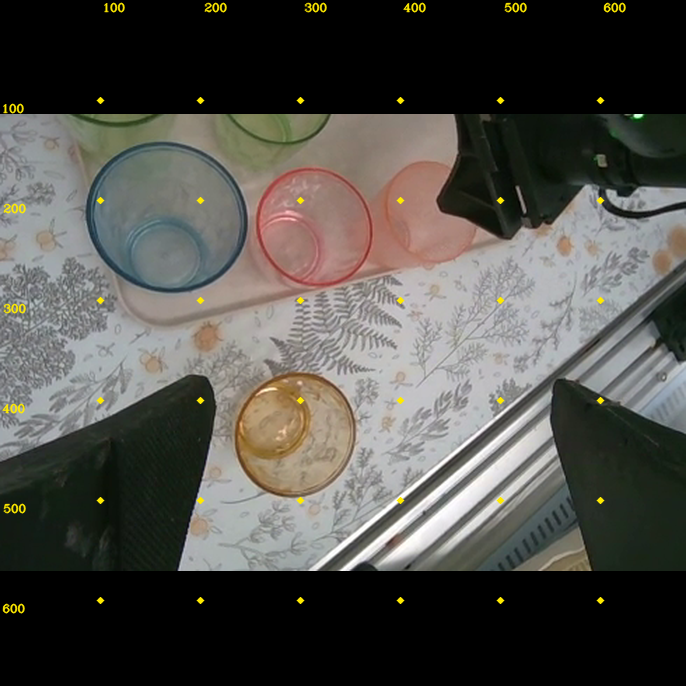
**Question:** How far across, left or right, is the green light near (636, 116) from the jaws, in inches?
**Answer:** 3.9 in to the right

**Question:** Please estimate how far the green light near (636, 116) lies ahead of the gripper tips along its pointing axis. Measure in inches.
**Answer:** about 4.5 in

